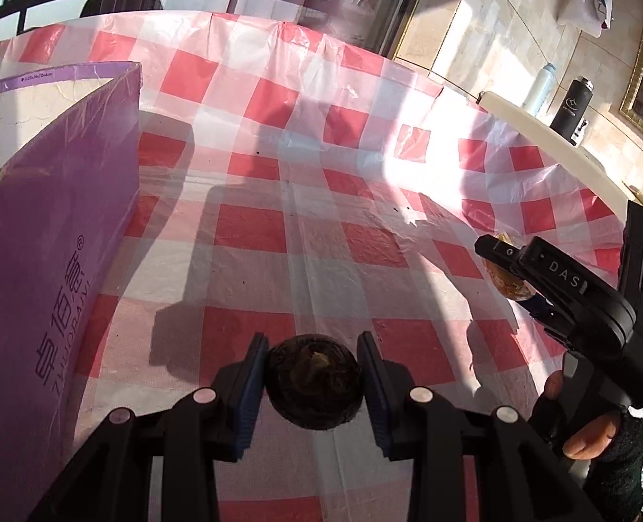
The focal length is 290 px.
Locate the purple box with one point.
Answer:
(31, 265)

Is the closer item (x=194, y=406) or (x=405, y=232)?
(x=194, y=406)

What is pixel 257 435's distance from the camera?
4.87 inches

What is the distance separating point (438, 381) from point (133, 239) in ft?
0.79

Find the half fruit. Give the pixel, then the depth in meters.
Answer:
(508, 282), 0.191 meters

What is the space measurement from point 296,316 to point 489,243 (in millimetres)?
149

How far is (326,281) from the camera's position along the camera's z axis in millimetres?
217

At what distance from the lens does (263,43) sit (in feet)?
0.88

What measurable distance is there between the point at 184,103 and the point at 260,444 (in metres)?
0.35

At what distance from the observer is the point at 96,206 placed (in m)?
0.12

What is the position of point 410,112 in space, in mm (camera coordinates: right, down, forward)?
(129, -216, 374)

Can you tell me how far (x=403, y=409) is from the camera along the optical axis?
0.07 meters

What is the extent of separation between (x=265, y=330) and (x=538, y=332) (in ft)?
1.00

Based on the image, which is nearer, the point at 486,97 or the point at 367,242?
the point at 367,242

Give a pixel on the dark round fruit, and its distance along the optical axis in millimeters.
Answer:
[314,380], 94 millimeters

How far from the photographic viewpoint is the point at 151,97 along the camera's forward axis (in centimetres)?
26.3

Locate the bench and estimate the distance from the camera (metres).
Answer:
(340, 251), 0.248 metres

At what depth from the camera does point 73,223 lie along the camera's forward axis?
9.2cm

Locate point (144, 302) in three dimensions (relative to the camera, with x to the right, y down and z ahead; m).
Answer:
(-0.107, 0.025, 0.154)

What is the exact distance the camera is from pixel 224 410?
0.239ft

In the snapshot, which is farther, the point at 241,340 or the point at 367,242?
the point at 367,242
